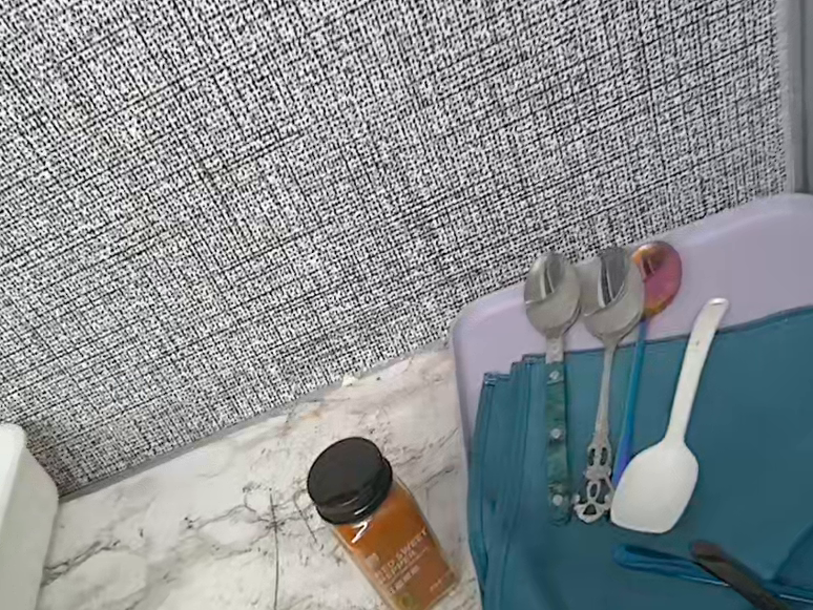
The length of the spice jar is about 10.8 cm.
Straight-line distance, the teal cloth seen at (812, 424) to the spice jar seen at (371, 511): 24.2 cm.
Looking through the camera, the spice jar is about 35.6 cm away.
